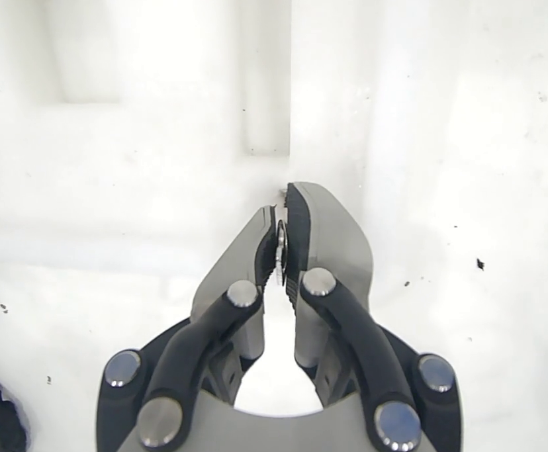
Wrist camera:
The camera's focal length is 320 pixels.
The spot at (366, 63) — depth? I need it in m. A rough figure will do. It's 0.11 metres away.
How far is the spot at (509, 66) from where the picture was taken? I need it in m. A rough figure will do. Its depth is about 0.13 metres.
From where the camera is, is the spot at (480, 382) the more distant one compared to the spot at (44, 124)? Yes
What's the 3D distance the spot at (25, 429) to the spot at (510, 276)? I need it in m. A rough figure will do. Approximately 0.47 metres.
Depth of the spot at (25, 429) minus depth of the spot at (170, 235)? I need it in m. A rough figure will do. by 0.18 metres
Find the depth of the spot at (510, 276). I need it in m. A rough figure will do. About 0.18 metres.
What distance is there between the spot at (509, 66) and the spot at (366, 63)? I need it in m. A rough figure will do. roughly 0.07 metres
